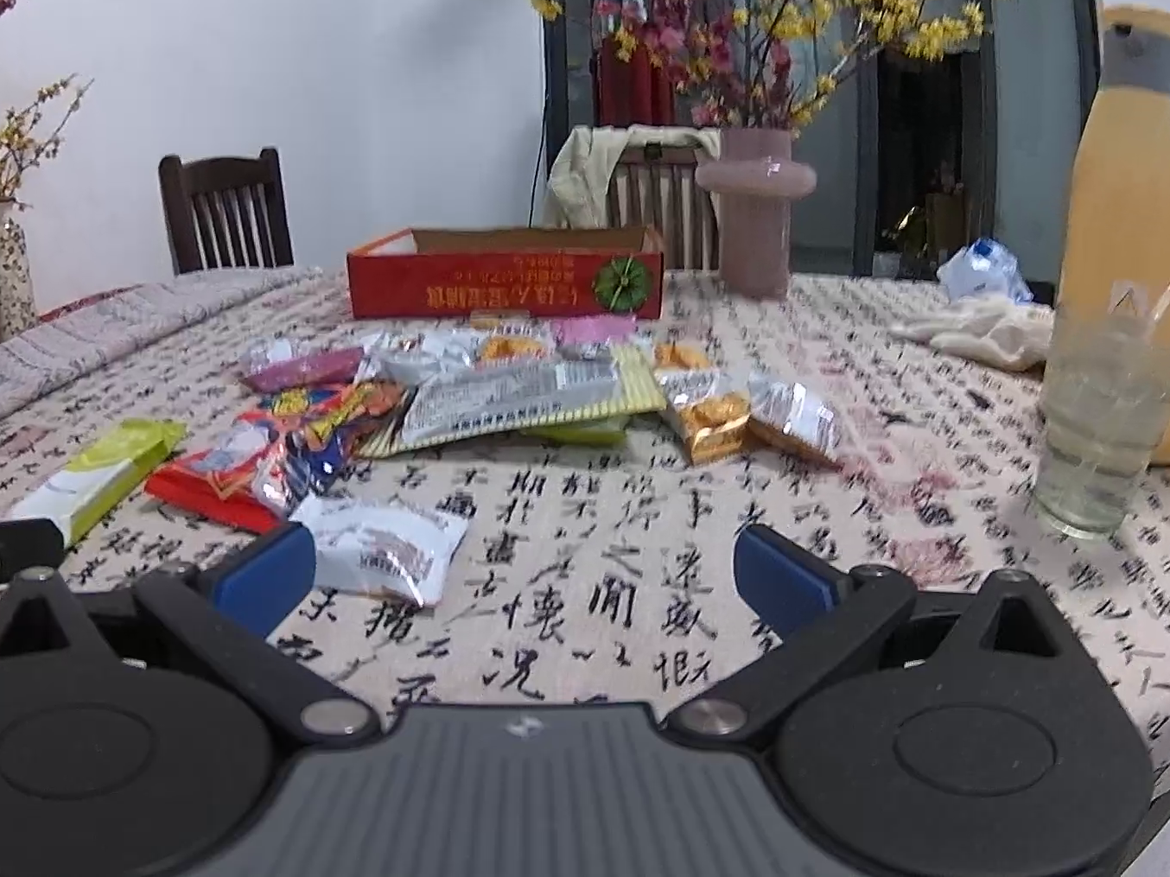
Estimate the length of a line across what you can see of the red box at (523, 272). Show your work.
Physical size: about 32.2 cm
Endpoints: (347, 272), (664, 272)
Size in the image = 664 - 347 = 317 px
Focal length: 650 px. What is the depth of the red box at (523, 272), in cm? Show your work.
Depth = focal length * physical size / size in the image = 650 * 32.2 / 317 = 66.0 cm
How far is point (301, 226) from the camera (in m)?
1.607
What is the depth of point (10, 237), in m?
0.597
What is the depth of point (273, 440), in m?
0.303
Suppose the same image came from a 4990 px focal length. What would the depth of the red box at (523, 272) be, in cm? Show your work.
Depth = focal length * physical size / size in the image = 4990 * 32.2 / 317 = 506.9 cm
